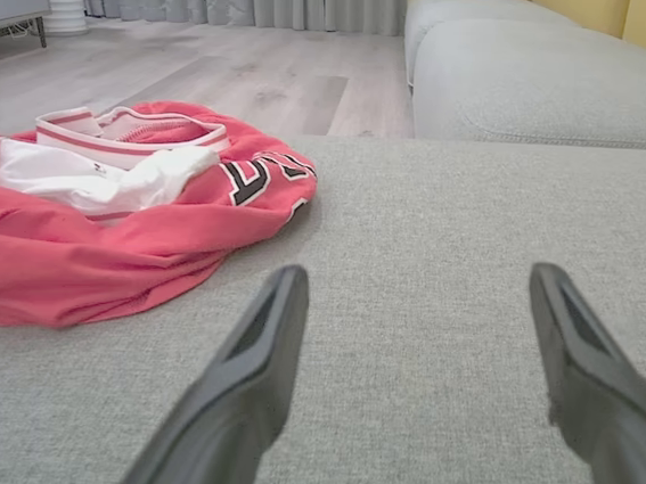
How far does the spot at [409, 292] lie from the point of view of this shot? Answer in centimetres.
=> 27.8 centimeters
What's the camera's distance to the spot at [48, 25]? Answer in centimetres.
=> 315.0 centimeters
How far is the spot at [407, 157] from me, looking through this camera? Answer in centimetres.
=> 44.7 centimeters
Is the spot at [236, 456] nearer to the camera than the spot at [536, 431], or the other way round?
=> The spot at [236, 456]
The spot at [474, 236] and the spot at [153, 26]: which one is nearer to the camera?
=> The spot at [474, 236]
